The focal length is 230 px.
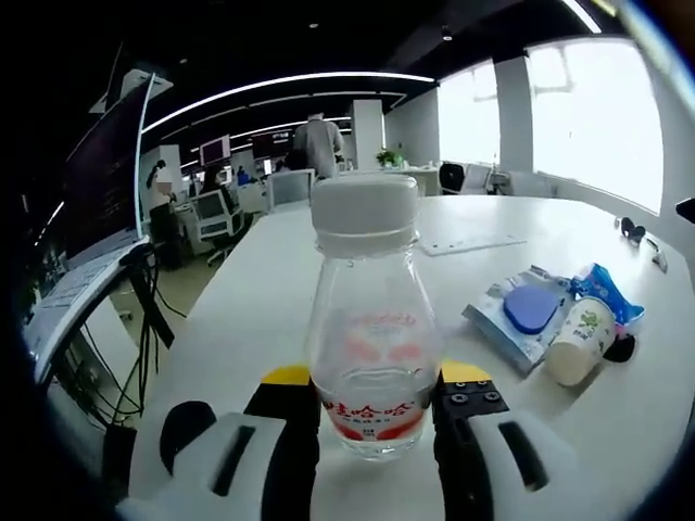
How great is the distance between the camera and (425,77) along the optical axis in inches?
122.63

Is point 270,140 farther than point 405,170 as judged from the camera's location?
No

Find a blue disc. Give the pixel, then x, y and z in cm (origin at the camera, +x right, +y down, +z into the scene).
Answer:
(528, 307), at (21.0, 5.3, 24.4)

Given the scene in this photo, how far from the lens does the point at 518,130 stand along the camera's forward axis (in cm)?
207.7

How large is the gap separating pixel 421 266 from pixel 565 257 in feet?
1.197

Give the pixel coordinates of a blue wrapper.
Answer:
[604, 291]

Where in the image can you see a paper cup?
(579, 340)

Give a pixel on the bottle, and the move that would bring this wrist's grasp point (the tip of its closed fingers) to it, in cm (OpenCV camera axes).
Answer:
(373, 326), offset (0.4, -3.3, -5.9)

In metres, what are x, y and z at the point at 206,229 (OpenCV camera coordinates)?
(-1.898, -0.442, 2.194)

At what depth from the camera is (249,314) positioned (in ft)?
0.966

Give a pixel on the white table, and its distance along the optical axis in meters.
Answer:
[261, 293], 0.344 meters

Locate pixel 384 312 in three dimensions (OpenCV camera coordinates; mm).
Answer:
(5, 13, 65)

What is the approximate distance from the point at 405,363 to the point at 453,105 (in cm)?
452.3

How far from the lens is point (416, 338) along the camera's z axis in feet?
0.230

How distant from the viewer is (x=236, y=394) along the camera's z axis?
17.5 cm

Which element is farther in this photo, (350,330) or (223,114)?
(223,114)

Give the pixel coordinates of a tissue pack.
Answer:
(508, 326)

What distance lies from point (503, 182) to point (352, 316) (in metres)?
3.016

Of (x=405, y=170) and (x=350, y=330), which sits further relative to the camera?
(x=405, y=170)

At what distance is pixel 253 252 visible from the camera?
20.18 inches

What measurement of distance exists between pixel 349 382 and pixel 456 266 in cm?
35.7

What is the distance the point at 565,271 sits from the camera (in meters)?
0.333

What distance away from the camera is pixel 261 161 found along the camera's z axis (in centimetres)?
275.6
